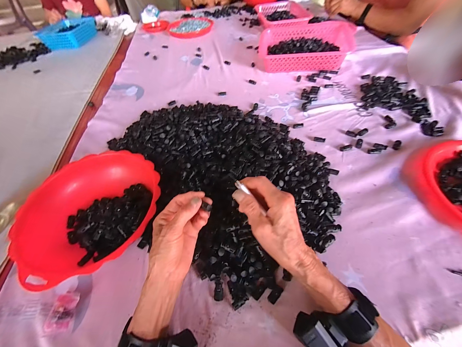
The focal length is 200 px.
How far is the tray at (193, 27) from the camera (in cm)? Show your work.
Edges: (167, 30), (212, 26)
True span ≈ 25.6 cm
Apparent span = √((212 - 167)² + (30 - 26)²) = 45 px
Distance from the camera = focal length × true span / apparent span = 200 × 25.6 / 45 = 113.8 cm
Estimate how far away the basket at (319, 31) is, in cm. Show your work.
Edges: (257, 48), (355, 44)
True span ≈ 37.1 cm
Apparent span = √((355 - 257)² + (48 - 44)²) = 98 px
Distance from the camera = focal length × true span / apparent span = 200 × 37.1 / 98 = 75.7 cm
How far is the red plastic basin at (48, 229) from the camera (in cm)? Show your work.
Edges: (11, 260), (156, 170)
True span ≈ 32.5 cm
Apparent span = √((156 - 11)² + (260 - 170)²) = 171 px
Distance from the camera = focal length × true span / apparent span = 200 × 32.5 / 171 = 38.0 cm
